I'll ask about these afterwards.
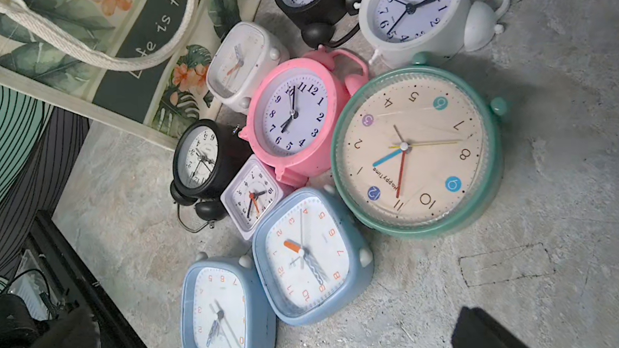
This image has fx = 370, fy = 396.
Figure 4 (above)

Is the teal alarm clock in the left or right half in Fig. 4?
Right
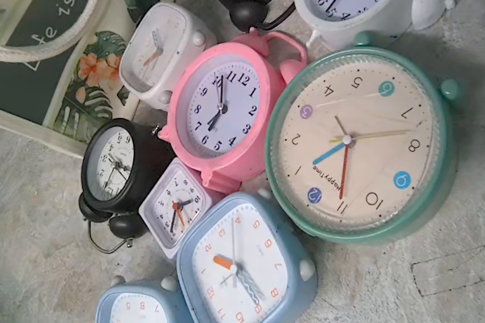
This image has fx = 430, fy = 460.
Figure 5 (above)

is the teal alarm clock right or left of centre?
Right
